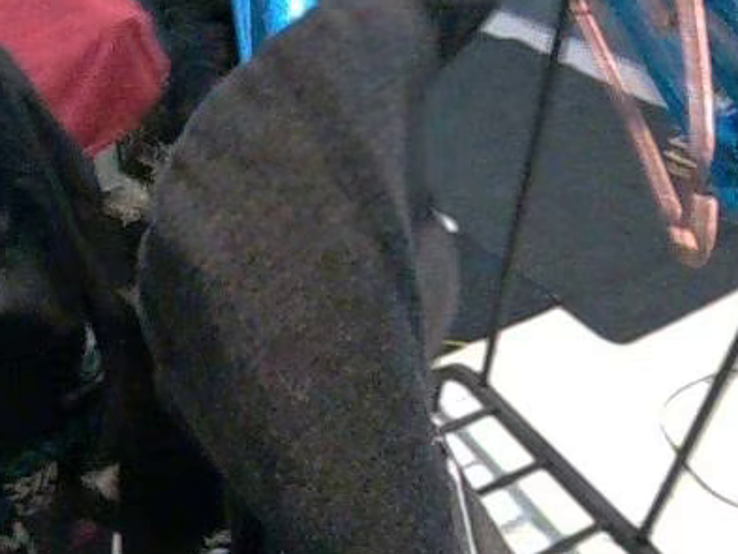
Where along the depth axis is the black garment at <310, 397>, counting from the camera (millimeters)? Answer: approx. 65 millimeters
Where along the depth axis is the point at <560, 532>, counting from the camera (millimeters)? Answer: approx. 936 millimeters
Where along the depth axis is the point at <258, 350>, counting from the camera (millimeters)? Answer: approx. 65 millimeters
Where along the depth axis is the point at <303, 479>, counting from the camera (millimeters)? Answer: approx. 65 millimeters
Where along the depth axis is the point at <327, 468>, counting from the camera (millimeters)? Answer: approx. 65 millimeters
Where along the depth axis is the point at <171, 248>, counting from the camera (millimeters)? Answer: approx. 69 millimeters
